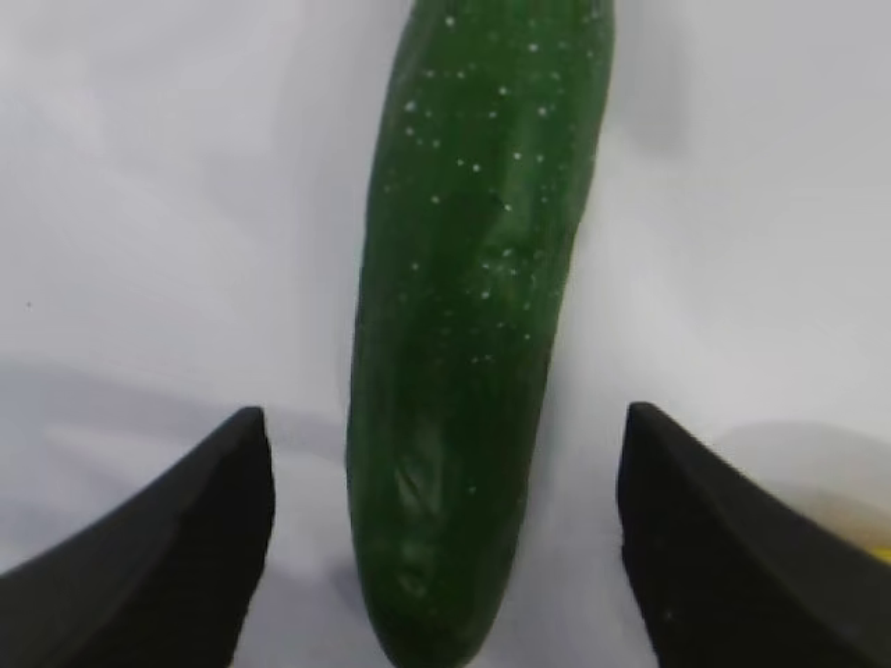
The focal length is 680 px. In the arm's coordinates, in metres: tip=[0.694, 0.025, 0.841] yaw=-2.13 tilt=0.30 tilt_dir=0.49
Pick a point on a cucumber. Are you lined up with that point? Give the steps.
Cucumber: pixel (474, 320)
Going straight down, the gripper lands at: (463, 411)
Gap right in the picture: about 0.001 m
Gap up in the picture: about 0.019 m
Picture right, in the arm's axes = (cos(yaw), sin(yaw)) = (cos(-2.13), sin(-2.13)) = (-0.531, -0.848)
Picture up, in the arm's axes = (-sin(yaw), cos(yaw)) = (0.848, -0.531)
Move = gap right * picture right + gap up * picture up = 0.001 * (-0.531, -0.848) + 0.019 * (0.848, -0.531) = (0.016, -0.011) m
Goal = tip + move = (0.694, 0.025) + (0.016, -0.011) = (0.710, 0.014) m
Length of the move = sqrt(0.016^2 + (-0.011)^2) = 0.019 m
Lined up (within 0.02 m)? 0.019 < 0.02, so yes
